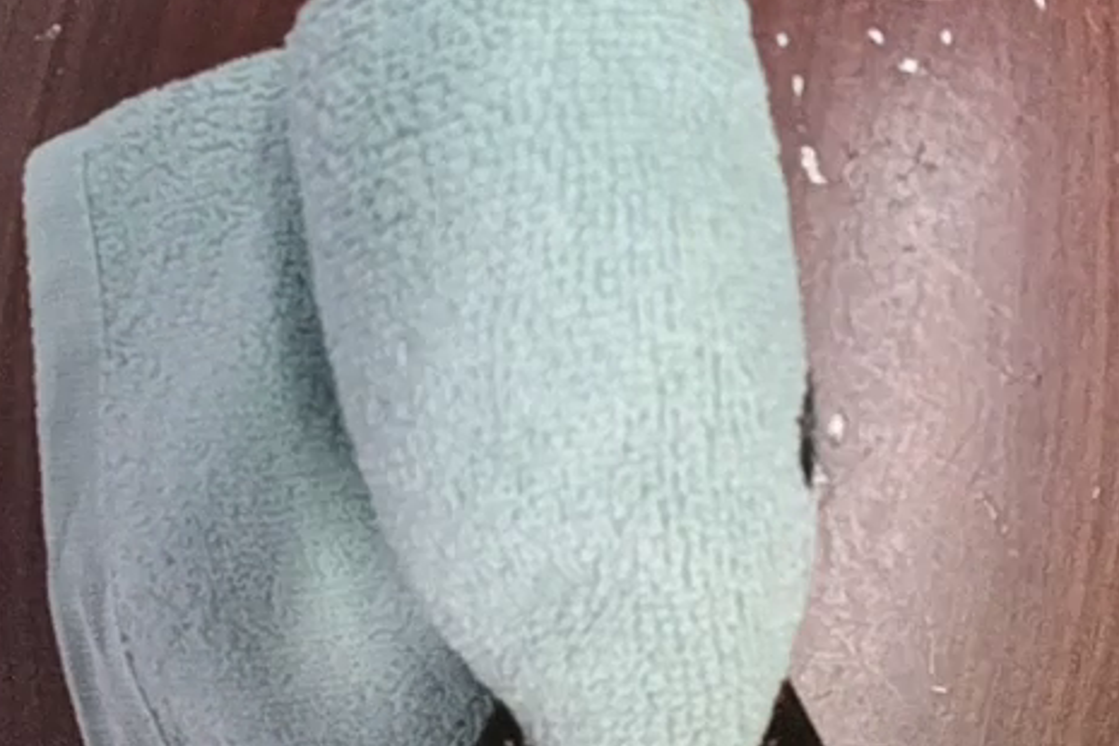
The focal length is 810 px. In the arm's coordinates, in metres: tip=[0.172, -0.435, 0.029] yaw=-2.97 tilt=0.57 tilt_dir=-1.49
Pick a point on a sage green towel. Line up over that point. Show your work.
Sage green towel: pixel (547, 371)
Going straight down, the gripper lands at: (647, 694)
Offset right in the image ≈ -0.011 m
Offset up in the image ≈ 0.042 m
Image right, in the arm's axes = (cos(yaw), sin(yaw)) = (cos(-2.97), sin(-2.97)) = (-0.985, -0.171)
Image up, in the arm's axes = (-sin(yaw), cos(yaw)) = (0.171, -0.985)
Move = offset right × image right + offset up × image up = -0.011 × (-0.985, -0.171) + 0.042 × (0.171, -0.985) = (0.018, -0.039) m
Target = tip + move = (0.172, -0.435) + (0.018, -0.039) = (0.190, -0.474) m
Length of the move = √(0.018² + (-0.039)²) = 0.043 m
Lined up before moving (within 0.02 m)? 0.043 ≥ 0.02, so no
